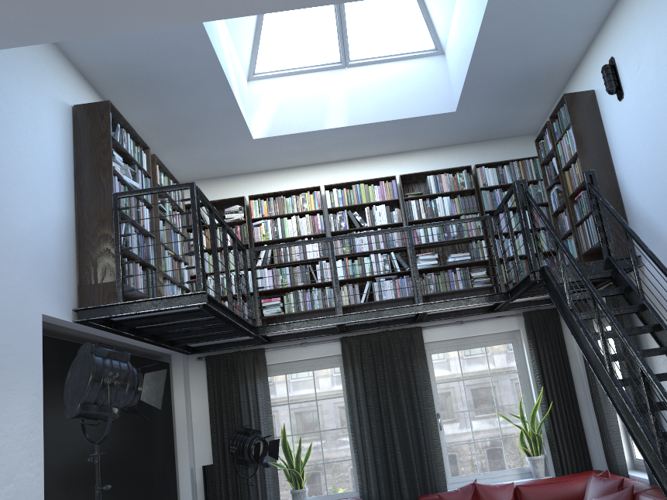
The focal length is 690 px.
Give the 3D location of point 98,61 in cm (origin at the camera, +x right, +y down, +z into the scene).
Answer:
(-189, -152, 550)

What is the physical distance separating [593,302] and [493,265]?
2.36 meters

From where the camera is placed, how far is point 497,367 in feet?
26.0

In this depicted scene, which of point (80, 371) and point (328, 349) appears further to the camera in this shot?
point (328, 349)

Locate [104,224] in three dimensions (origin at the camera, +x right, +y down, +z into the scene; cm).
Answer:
(-170, -19, 514)

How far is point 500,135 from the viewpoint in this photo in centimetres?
824

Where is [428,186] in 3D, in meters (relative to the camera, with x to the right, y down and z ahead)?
(1.12, -0.74, 8.03)

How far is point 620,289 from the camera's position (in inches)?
217

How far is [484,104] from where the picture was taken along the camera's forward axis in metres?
7.28

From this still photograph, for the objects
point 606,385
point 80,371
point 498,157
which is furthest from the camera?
point 498,157

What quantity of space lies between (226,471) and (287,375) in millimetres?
1226

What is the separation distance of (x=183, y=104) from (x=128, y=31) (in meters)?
2.52

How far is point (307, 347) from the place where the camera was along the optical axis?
7940 mm

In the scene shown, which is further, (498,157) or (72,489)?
(498,157)

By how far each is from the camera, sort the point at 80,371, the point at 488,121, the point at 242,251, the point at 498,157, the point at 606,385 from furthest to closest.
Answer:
the point at 498,157 → the point at 488,121 → the point at 242,251 → the point at 606,385 → the point at 80,371

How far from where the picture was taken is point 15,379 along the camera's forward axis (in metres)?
4.02

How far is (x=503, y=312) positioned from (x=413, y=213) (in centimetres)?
154

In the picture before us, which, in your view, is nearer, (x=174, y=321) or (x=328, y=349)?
(x=174, y=321)

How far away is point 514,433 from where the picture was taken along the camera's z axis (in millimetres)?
7755

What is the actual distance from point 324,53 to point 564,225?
3.16 meters

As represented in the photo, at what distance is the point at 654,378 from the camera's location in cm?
396

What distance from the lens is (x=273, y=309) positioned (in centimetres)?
779

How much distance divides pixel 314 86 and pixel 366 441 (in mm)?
3932
